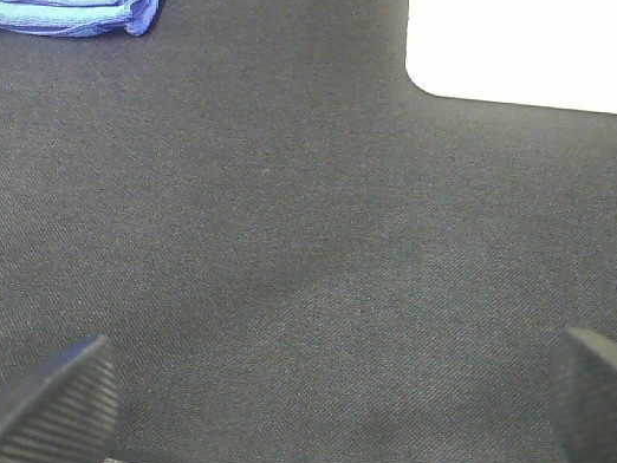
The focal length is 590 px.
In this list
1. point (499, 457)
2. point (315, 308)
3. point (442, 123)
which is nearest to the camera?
point (499, 457)

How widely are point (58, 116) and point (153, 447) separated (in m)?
0.262

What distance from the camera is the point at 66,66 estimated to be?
481 mm

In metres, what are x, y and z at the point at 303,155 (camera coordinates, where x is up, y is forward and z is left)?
(0.054, 0.421, 0.004)

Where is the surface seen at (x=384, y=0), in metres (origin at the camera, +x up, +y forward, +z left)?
(0.201, 0.511, -0.066)

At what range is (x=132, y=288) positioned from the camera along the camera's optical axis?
37.0 centimetres

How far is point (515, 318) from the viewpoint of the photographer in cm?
34.6

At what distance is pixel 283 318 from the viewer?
1.161 feet

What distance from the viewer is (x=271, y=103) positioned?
17.71 inches

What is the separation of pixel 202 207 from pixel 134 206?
46 mm

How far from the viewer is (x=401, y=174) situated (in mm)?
408

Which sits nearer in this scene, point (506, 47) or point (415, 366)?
point (415, 366)

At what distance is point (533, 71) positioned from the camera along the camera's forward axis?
1.326ft

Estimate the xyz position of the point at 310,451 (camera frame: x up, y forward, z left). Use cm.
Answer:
(-11.5, 31.3, -0.1)

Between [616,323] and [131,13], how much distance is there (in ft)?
1.390

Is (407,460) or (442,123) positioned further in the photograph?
(442,123)

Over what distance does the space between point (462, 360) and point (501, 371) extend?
0.022 metres

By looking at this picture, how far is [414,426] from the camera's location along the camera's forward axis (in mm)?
317

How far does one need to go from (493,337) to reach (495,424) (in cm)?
4.9

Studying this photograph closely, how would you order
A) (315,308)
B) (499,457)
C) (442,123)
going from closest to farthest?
(499,457) → (315,308) → (442,123)

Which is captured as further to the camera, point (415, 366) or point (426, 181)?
point (426, 181)

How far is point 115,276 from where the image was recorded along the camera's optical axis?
1.230 ft

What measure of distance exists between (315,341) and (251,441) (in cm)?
6.4
